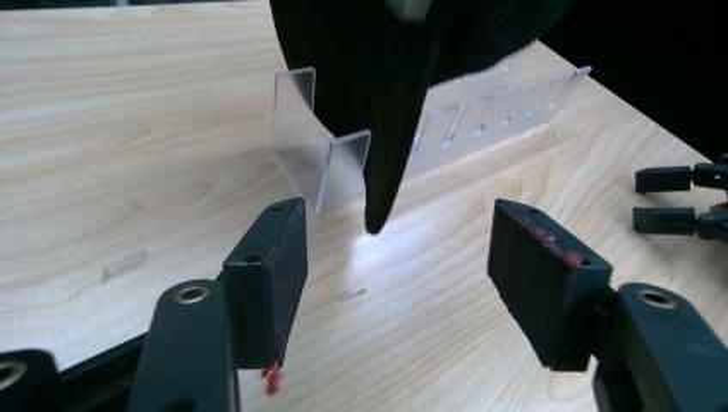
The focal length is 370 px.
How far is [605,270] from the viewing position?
7.0cm

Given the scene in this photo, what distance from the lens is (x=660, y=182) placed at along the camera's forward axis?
1.289ft

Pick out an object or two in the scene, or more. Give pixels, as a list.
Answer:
- clear acrylic stand (321, 155)

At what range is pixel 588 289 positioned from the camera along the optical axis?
71mm

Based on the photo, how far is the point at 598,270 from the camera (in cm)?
7.0
